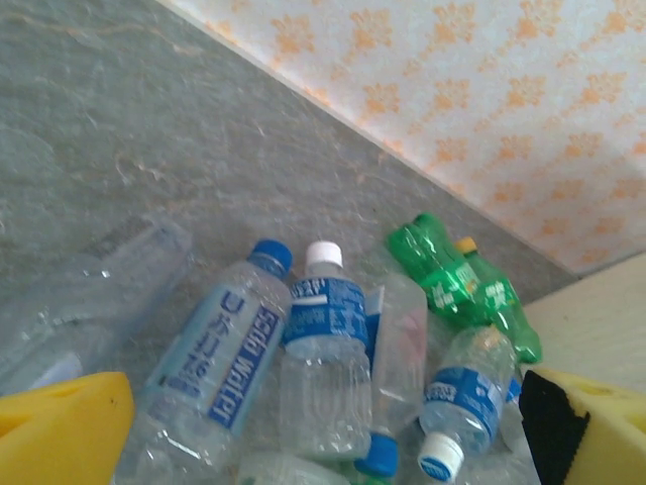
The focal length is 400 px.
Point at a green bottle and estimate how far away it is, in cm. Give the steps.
Pixel: (497, 298)
Edge pixels: (462, 239), (525, 363)
Apparent span = sqrt((525 - 462)^2 + (363 - 239)^2) = 139 px
Actual span: about 15.6 cm
Distance from the camera = focal length * actual span / apparent span = 400 * 15.6 / 139 = 44.9 cm
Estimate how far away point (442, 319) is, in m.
0.45
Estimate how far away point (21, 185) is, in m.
0.26
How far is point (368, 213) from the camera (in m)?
0.47
